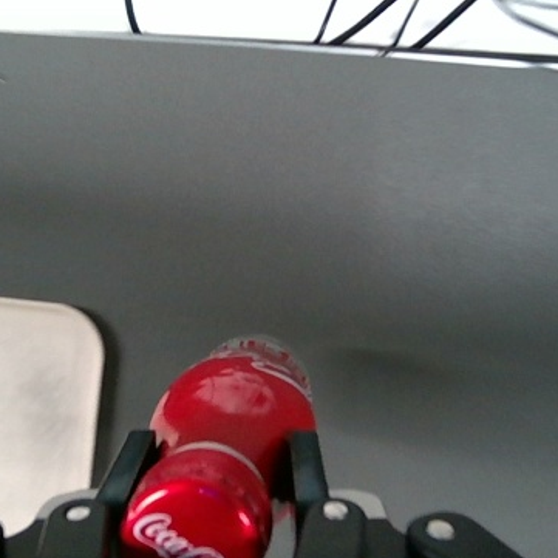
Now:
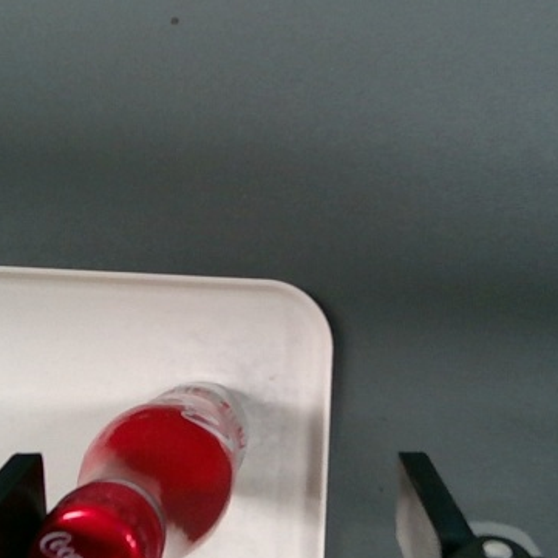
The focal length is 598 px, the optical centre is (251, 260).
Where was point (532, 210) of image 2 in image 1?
[280, 256]
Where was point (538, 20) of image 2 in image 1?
[304, 91]
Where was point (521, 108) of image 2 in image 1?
[281, 168]
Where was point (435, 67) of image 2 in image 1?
[212, 128]
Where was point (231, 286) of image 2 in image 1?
[32, 305]
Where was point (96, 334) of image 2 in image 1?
out of view
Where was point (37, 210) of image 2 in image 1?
out of view
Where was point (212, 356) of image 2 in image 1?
[14, 359]
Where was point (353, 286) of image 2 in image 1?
[129, 310]
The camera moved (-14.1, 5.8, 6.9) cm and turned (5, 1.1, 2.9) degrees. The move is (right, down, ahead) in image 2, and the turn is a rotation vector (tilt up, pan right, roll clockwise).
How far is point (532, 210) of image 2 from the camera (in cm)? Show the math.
Same point in image 1: (280, 256)
Lens distortion: small
With the camera's turn undone = (280, 256) rotated by (-5, -1.1, -2.9) degrees = (270, 307)
Disparity in x = 270 - 532 = -262 px
Pixels from centre = 270 - 251 = 19 px
Depth = (focal length * move right - pixels from centre * move ahead) / disparity = (598 * (-14.1) - 19 * 6.9) / (-262) = (-8431.8 - 131.1) / (-262) = -8562.9 / (-262) = 32.7 cm
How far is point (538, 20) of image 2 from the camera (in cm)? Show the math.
Same point in image 1: (304, 91)
Lens distortion: small
With the camera's turn undone = (304, 91) rotated by (-5, -1.1, -2.9) degrees = (284, 144)
Disparity in x = 284 - 538 = -254 px
Pixels from centre = 284 - 251 = 33 px
Depth = (focal length * move right - pixels from centre * move ahead) / disparity = (598 * (-14.1) - 33 * 6.9) / (-254) = (-8431.8 - 227.7) / (-254) = -8659.5 / (-254) = 34.1 cm
